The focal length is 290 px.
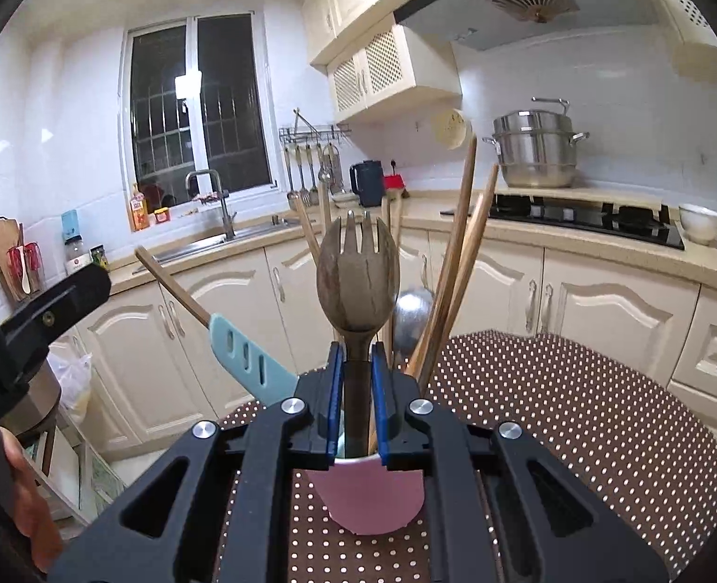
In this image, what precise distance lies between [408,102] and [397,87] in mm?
182

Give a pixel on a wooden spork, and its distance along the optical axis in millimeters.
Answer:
(358, 275), 119 millimeters

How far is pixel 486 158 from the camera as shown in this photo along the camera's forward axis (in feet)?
3.827

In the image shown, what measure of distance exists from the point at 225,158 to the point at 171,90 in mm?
608

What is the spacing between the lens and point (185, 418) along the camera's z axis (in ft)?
3.317

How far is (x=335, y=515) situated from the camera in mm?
159

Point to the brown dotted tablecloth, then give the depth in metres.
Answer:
[567, 412], 0.222 metres

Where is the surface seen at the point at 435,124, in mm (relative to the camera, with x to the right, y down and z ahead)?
(412, -882, 1312)

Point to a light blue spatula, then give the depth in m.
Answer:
(248,360), 0.136 m

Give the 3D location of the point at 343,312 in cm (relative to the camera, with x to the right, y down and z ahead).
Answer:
(-0.6, 0.9, 12.0)

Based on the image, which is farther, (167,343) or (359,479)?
(167,343)

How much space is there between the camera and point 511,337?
14.50 inches

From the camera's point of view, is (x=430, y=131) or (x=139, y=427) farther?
(x=430, y=131)

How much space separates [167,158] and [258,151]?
1.864 feet

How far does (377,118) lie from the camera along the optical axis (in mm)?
1515

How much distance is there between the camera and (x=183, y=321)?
0.932 m

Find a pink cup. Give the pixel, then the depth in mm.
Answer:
[372, 494], 131 mm

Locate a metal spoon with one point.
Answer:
(410, 313)

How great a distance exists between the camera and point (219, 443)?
63 millimetres

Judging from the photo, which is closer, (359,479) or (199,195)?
(359,479)

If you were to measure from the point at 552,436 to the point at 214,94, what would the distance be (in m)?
1.978

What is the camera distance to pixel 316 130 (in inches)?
61.21
